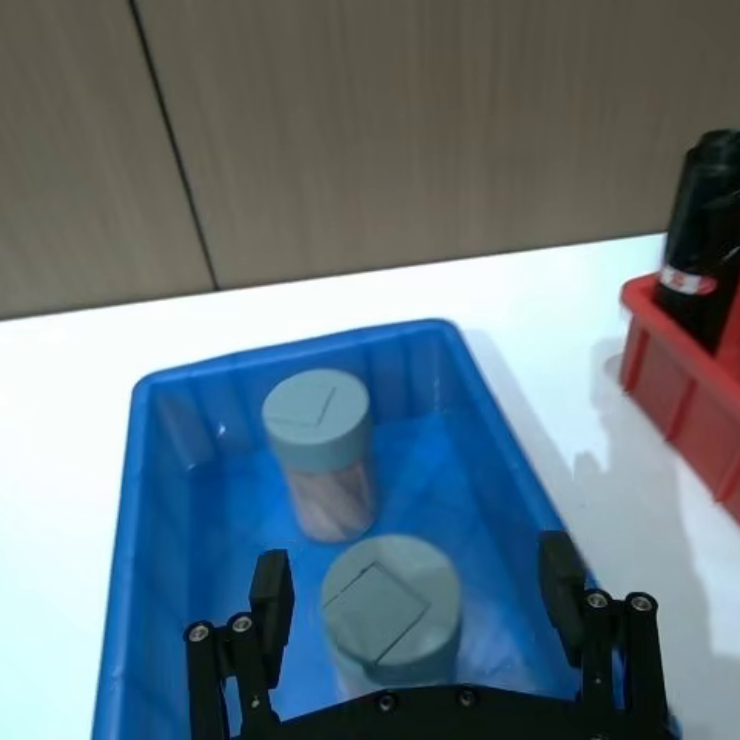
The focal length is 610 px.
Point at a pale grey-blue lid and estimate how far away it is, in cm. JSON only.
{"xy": [316, 412], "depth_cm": 27.6}
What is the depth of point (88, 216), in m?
0.465
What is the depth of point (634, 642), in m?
0.149
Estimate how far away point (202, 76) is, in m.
0.417
